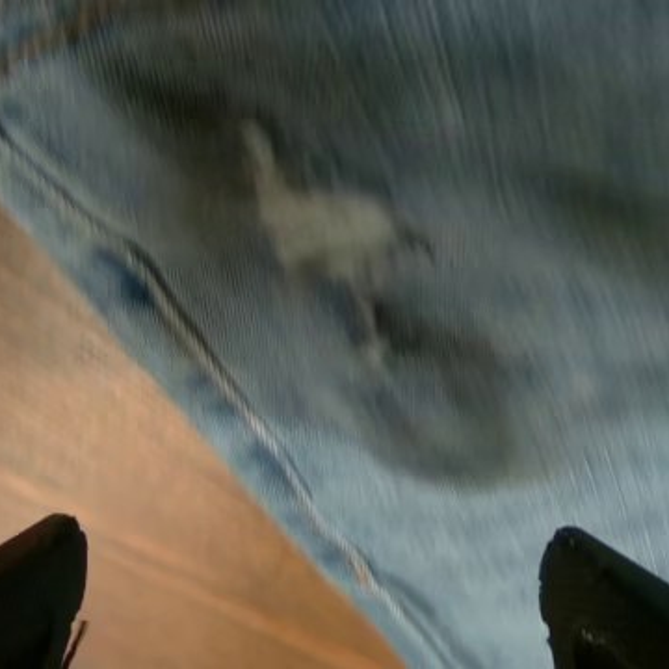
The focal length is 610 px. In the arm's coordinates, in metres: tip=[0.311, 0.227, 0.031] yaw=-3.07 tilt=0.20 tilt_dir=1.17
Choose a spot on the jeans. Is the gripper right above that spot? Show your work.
Jeans: at (484, 240)
Going straight down, the gripper lands at: (330, 386)
Gap right in the picture ≈ 0.026 m
Gap up in the picture ≈ 0.036 m
Picture right, in the arm's axes = (cos(yaw), sin(yaw)) = (cos(-3.07), sin(-3.07)) = (-0.997, -0.072)
Picture up, in the arm's axes = (-sin(yaw), cos(yaw)) = (0.072, -0.997)
Move = gap right · picture right + gap up · picture up = 0.026 · (-0.997, -0.072) + 0.036 · (0.072, -0.997) = (-0.023, -0.038) m
Goal = tip + move = (0.311, 0.227) + (-0.023, -0.038) = (0.288, 0.189) m
Length of the move = √((-0.023)² + (-0.038)²) = 0.044 m
Lined up (within 0.02 m)? 0.044 ≥ 0.02, so no
